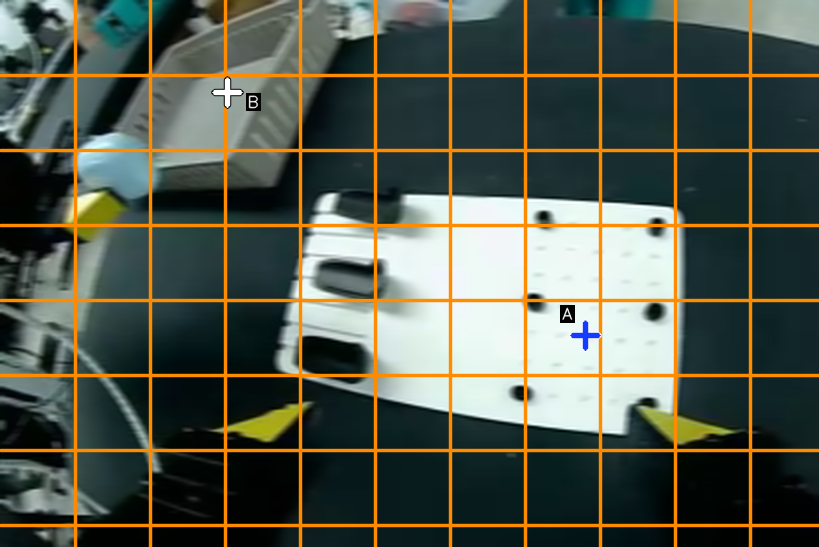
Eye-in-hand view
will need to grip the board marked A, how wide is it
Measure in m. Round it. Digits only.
0.16
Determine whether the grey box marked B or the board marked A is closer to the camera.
board
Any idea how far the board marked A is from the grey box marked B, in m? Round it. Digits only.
0.57
